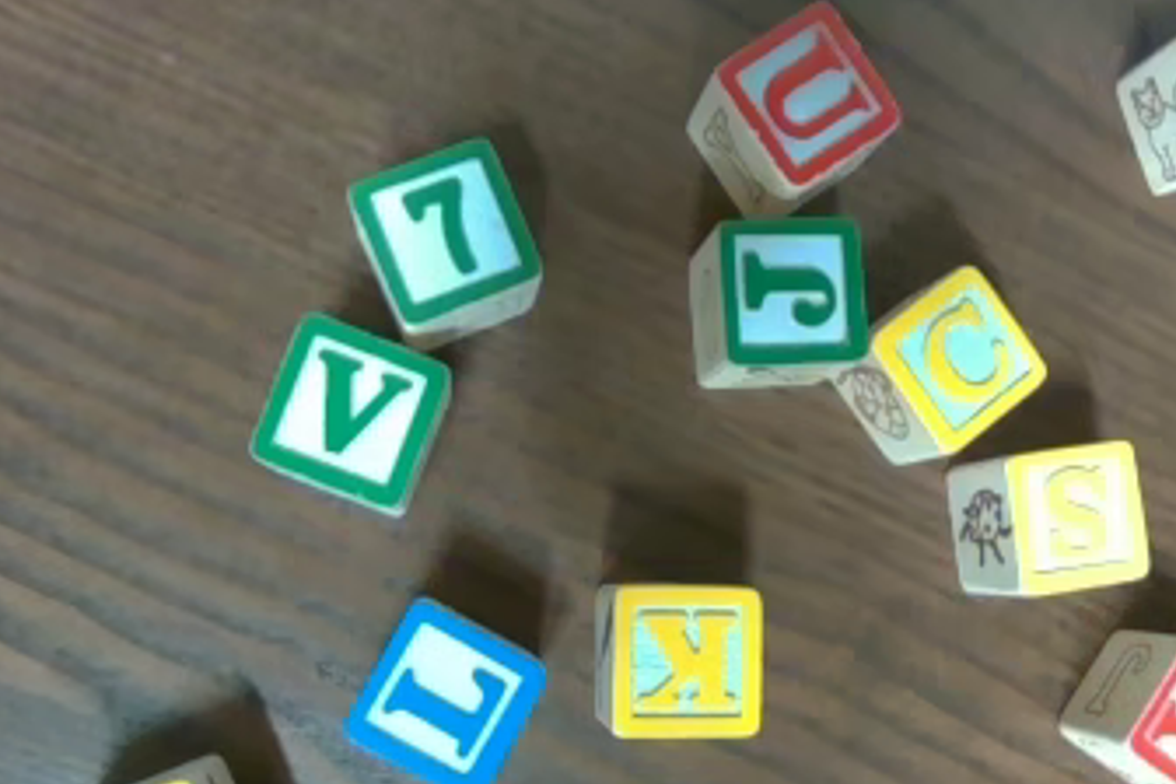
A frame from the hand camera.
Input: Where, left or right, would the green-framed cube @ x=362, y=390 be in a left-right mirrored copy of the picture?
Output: Right
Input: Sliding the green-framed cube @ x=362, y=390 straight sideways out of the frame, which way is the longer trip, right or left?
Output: Right
